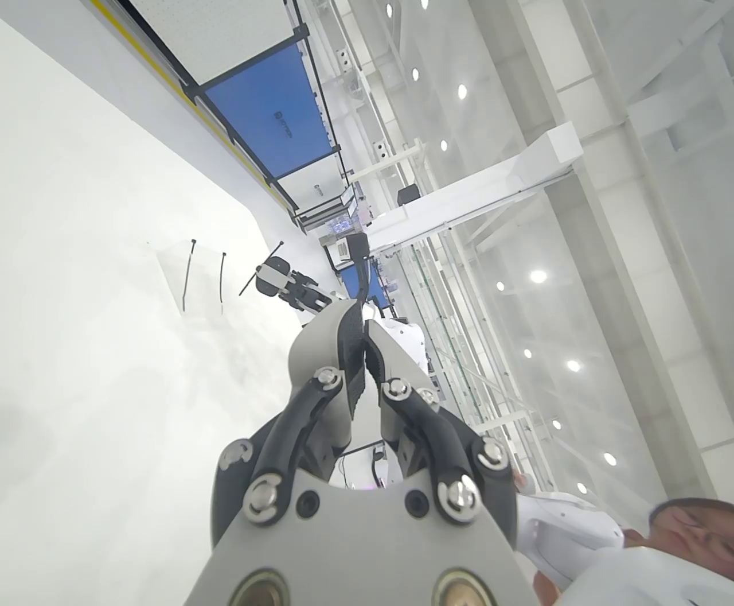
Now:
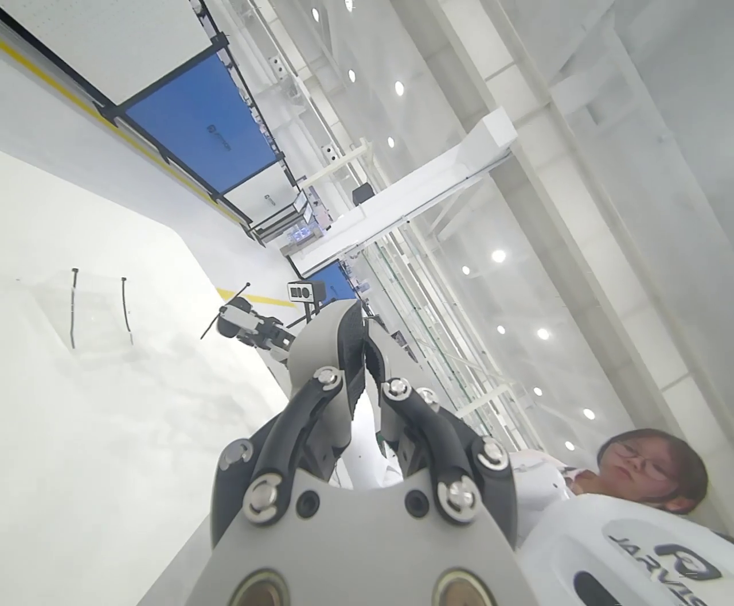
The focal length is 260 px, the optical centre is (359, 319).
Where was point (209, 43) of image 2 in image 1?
[291, 33]
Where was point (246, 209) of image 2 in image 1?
[295, 195]
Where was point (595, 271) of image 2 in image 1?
[644, 308]
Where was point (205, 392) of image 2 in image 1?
[271, 367]
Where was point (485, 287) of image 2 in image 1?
[520, 306]
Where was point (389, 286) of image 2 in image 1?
[417, 290]
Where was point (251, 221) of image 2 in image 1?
[297, 208]
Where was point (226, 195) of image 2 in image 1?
[279, 180]
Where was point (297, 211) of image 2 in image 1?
[342, 204]
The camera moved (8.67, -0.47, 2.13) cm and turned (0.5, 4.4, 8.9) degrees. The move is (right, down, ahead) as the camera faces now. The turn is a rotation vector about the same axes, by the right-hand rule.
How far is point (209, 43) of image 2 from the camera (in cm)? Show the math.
Match in image 1: (291, 33)
Lens distortion: too large to triangulate
Estimated depth: about 160.5 cm
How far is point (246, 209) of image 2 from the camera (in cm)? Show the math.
Match in image 1: (295, 195)
Lens distortion: small
Corrected for the turn = (295, 195) rotated by (-0.5, -4.4, -8.9) degrees = (255, 208)
Shift in x = 255 - 246 = 9 px, too small to triangulate
Estimated depth: about 327.0 cm
